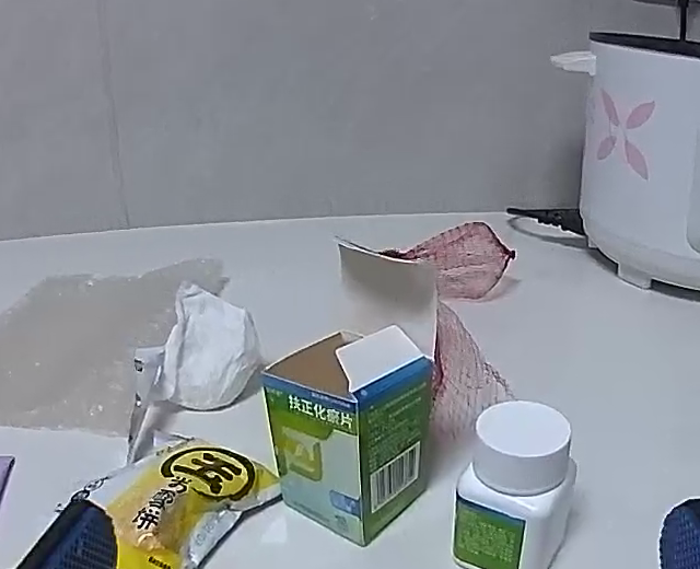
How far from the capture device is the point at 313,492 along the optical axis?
28.3cm

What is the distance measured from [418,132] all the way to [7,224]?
456 mm

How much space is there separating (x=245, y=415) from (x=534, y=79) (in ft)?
1.47

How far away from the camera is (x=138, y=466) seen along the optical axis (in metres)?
0.30

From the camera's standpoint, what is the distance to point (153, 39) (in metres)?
0.61

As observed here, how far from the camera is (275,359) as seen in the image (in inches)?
16.98

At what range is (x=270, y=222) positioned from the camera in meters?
0.68

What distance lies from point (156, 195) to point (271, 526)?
46.4 cm

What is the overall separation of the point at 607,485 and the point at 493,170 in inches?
16.75

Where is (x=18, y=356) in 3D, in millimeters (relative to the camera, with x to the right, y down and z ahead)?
(-238, 48, 439)

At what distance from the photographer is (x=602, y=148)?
0.50 m

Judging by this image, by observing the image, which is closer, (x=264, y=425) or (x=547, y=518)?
(x=547, y=518)

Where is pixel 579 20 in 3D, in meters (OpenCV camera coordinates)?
(0.223, -0.266, 0.607)

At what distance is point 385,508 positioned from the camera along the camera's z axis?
0.923 ft

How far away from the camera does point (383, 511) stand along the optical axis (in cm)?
28.0

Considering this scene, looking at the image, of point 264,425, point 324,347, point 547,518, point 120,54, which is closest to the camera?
point 547,518

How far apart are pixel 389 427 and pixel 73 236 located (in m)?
0.53

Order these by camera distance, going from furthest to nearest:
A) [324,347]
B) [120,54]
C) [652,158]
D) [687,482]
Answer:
[120,54] → [652,158] → [687,482] → [324,347]

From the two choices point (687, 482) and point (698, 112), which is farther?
point (698, 112)

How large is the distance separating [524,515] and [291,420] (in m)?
0.10

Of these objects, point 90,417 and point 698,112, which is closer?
point 90,417

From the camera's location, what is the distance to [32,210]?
0.68 m

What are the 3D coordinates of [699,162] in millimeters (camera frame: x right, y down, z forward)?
(245, -90, 427)
